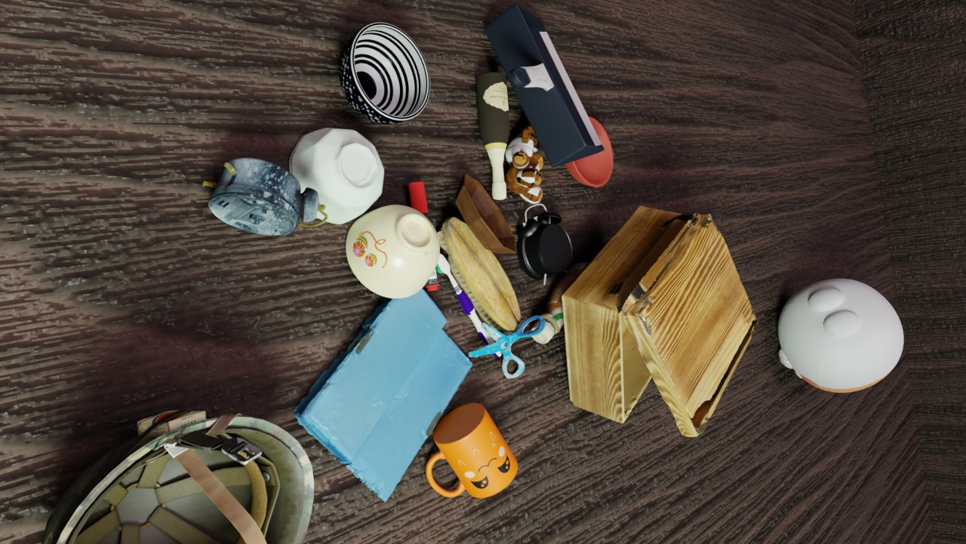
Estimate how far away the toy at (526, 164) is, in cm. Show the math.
Edges: (528, 125), (528, 203)
Real span across the view ≈ 11.8 cm
Span in pixels = 203 - 125 = 78 px
Focal length ≈ 690 px
Distance from the camera = focal length · real span / span in pixels = 690 · 11.8 / 78 = 104.4 cm
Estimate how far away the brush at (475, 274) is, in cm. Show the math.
Edges: (445, 221), (515, 330)
Real span across the view ≈ 18.2 cm
Span in pixels = √((515 - 445)² + (330 - 221)²) = 130 px
Distance from the camera = focal length · real span / span in pixels = 690 · 18.2 / 130 = 96.6 cm
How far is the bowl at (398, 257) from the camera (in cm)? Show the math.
Edges: (345, 250), (440, 250)
Real span across the view ≈ 11.6 cm
Span in pixels = 440 - 345 = 95 px
Distance from the camera = focal length · real span / span in pixels = 690 · 11.6 / 95 = 84.3 cm
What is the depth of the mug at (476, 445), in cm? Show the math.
Edges: (476, 403), (476, 498)
Real span across the view ≈ 12.5 cm
Span in pixels = 498 - 403 = 95 px
Distance from the camera = focal length · real span / span in pixels = 690 · 12.5 / 95 = 90.8 cm
